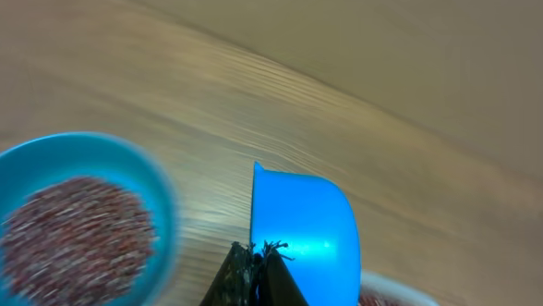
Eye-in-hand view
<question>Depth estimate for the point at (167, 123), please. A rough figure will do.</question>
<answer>15 inches</answer>
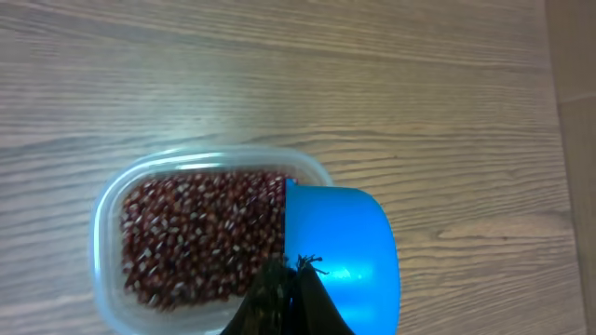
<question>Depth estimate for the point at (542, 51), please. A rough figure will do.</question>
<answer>18 inches</answer>
